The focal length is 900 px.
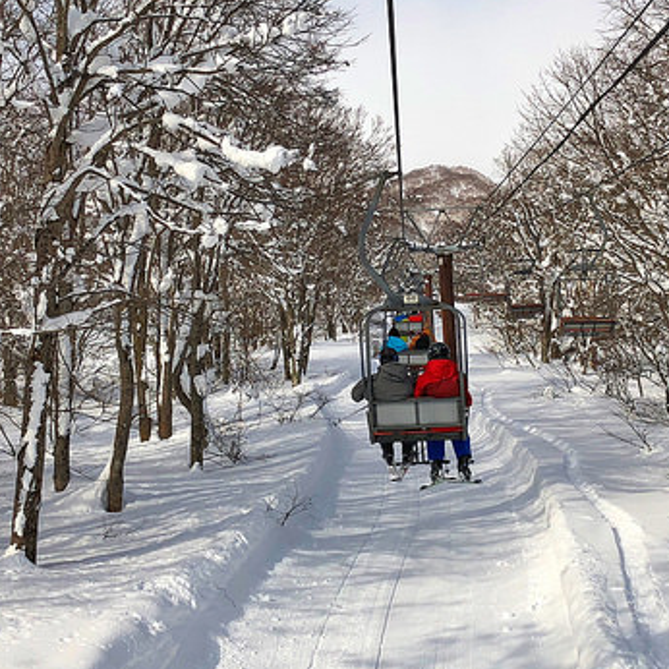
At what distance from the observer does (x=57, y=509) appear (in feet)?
49.8

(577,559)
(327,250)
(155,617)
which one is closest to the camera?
(155,617)

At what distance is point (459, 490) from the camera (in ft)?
53.6

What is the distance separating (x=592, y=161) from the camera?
983 inches

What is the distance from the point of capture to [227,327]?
83.9ft

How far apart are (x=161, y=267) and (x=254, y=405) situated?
14.7 m

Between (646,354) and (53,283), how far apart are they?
61.6 ft

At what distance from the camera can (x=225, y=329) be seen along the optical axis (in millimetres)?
26457

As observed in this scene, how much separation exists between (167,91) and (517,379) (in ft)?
98.5

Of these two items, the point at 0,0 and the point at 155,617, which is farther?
the point at 0,0

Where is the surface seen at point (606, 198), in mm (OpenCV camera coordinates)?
(7097, -3570, 23052)

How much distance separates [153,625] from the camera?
795 cm

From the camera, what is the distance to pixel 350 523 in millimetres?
13785

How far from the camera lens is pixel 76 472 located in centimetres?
1950

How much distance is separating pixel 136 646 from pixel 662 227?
16.4 metres

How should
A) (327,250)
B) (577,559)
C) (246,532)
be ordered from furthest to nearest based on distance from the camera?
(327,250) → (246,532) → (577,559)

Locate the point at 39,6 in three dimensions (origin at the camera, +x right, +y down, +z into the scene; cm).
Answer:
(-370, -412, 1108)

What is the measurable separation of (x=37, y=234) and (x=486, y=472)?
1140 cm

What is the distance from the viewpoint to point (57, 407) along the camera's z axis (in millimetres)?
14081

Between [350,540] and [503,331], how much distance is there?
3882 cm

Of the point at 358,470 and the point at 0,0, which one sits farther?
the point at 358,470

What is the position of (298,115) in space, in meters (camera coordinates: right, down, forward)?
(-0.84, -5.16, 20.75)

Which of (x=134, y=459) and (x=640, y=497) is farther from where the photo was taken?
(x=134, y=459)
